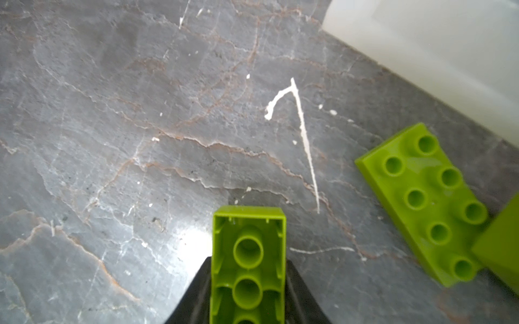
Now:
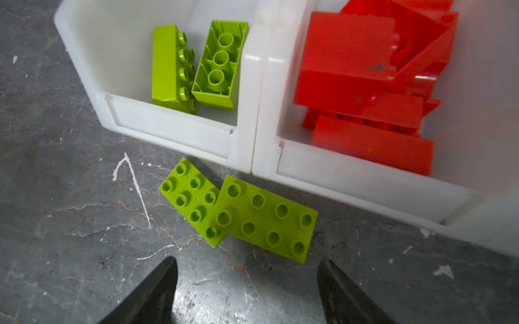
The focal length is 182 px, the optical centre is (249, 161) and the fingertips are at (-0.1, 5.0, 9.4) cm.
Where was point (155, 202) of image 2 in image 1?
[333, 176]
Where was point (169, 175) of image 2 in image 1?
[383, 145]
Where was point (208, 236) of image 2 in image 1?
[454, 272]
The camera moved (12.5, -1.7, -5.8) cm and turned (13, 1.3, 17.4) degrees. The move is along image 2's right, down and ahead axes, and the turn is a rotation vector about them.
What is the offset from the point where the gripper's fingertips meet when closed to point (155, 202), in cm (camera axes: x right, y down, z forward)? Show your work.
In image 1: (333, 176)
Lens distortion: small
With the camera's turn undone = (333, 176) rotated by (-13, -1.3, -17.4) degrees = (337, 192)
Parallax in x = 337 - 155 = 182 px
Pixels from centre = 337 - 249 = 88 px
Depth = (focal length * move right - pixels from centre * move ahead) / parallax = (182 * 12.5 - 88 * (-5.8)) / 182 = (2275 - (-510.4)) / 182 = 2785.4 / 182 = 15.3 cm
Right of the camera ≈ -7.9 cm
Down from the camera ≈ 3.2 cm
Offset = (right, down, depth) - fingertips = (-7.9, 3.2, 15.3) - (-0.1, 5.0, 9.4) = (-7.8, -1.8, 5.9) cm
Between the fingers? no
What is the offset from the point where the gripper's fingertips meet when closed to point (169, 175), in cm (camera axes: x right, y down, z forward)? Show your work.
In image 1: (383, 145)
Lens distortion: small
With the camera's turn undone = (383, 145) rotated by (-13, -1.3, -17.4) degrees = (370, 148)
Parallax in x = 370 - 169 = 201 px
Pixels from centre = 370 - 249 = 121 px
Depth = (focal length * move right - pixels from centre * move ahead) / parallax = (182 * 12.5 - 121 * (-5.8)) / 201 = (2275 - (-701.8)) / 201 = 2976.8 / 201 = 14.8 cm
Right of the camera = (x - centre x) * depth / focal length = (169 - 249) * 14.8 / 182 = -6.5 cm
Down from the camera = (y - centre y) * depth / focal length = (175 - 161) * 14.8 / 182 = 1.1 cm
Offset = (right, down, depth) - fingertips = (-6.5, 1.1, 14.8) - (-0.1, 5.0, 9.4) = (-6.4, -3.9, 5.4) cm
Between the fingers? no
